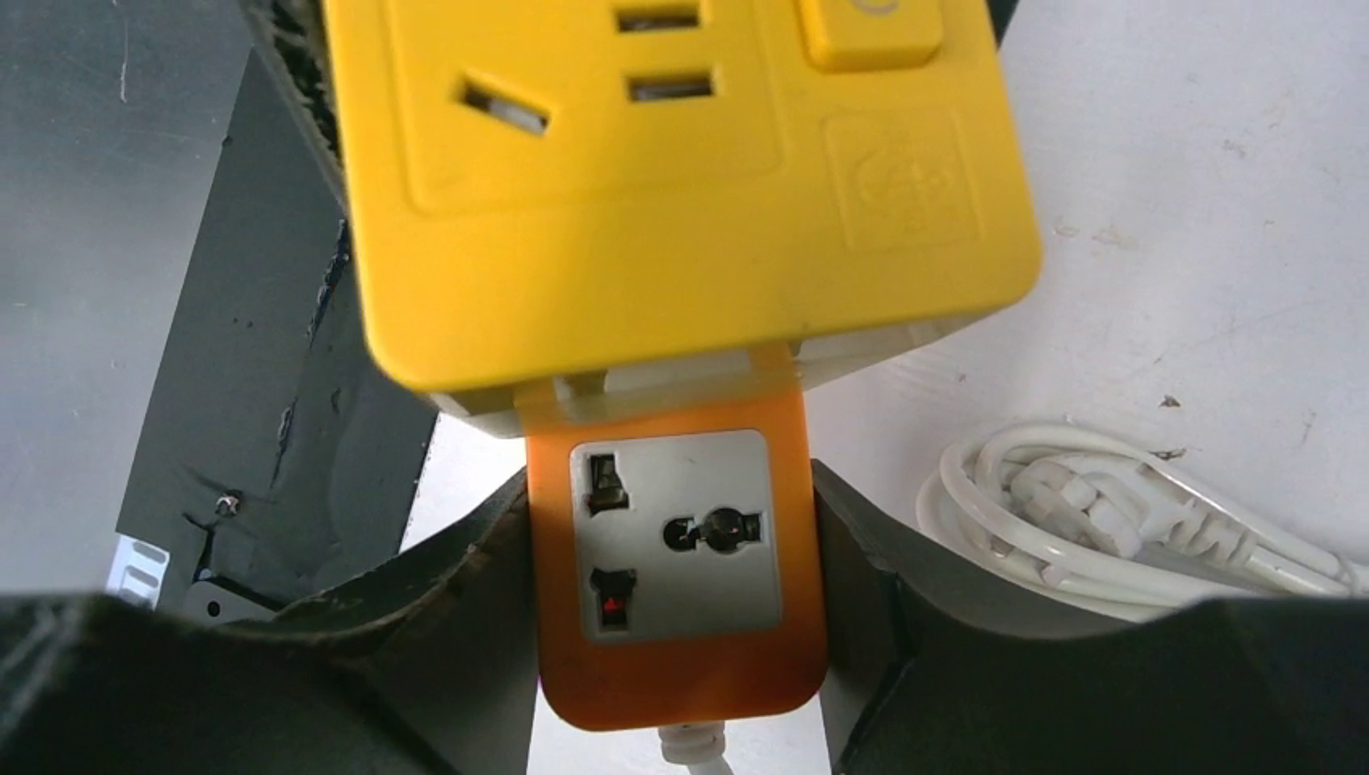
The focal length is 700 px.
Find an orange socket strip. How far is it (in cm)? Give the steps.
Pixel: (743, 674)
Edges: (536, 577), (817, 549)
Apparent size = sqrt((817 - 536)**2 + (577 - 549)**2) = 282 px
True size ~ 4.7 cm
Depth = focal length * true size / apparent size = 700 * 4.7 / 282 = 11.7 cm
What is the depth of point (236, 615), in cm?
27.8
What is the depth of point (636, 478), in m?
0.116
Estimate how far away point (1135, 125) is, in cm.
21.3
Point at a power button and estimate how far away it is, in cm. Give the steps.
Pixel: (867, 33)
Edges: (806, 35), (941, 35)
Apparent size = 941 - 806 = 135 px
True size ~ 1.4 cm
Depth = focal length * true size / apparent size = 700 * 1.4 / 135 = 7.3 cm
